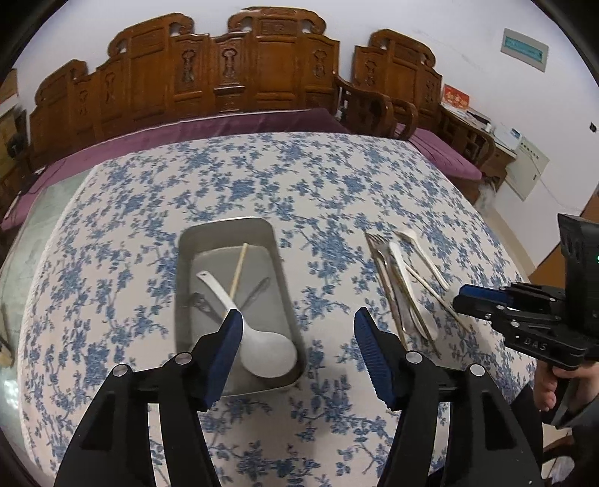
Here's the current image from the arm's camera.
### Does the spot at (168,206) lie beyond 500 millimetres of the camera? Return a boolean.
False

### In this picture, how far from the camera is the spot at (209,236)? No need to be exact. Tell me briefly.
About 299 millimetres from the camera.

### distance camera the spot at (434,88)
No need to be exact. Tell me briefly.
1083 millimetres from the camera.

